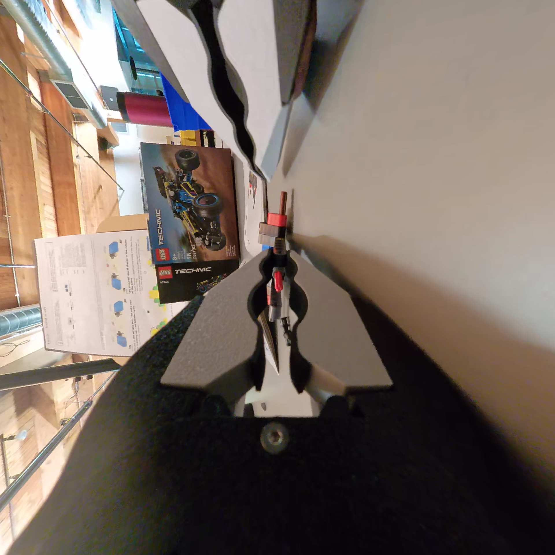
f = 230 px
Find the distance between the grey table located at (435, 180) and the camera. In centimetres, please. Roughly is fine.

7

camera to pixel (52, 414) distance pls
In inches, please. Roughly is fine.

148

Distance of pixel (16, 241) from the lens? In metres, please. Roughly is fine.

3.43

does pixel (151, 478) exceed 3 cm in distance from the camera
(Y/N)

Y

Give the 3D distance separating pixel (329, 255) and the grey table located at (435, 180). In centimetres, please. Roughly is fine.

6

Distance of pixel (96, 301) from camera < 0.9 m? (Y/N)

Y

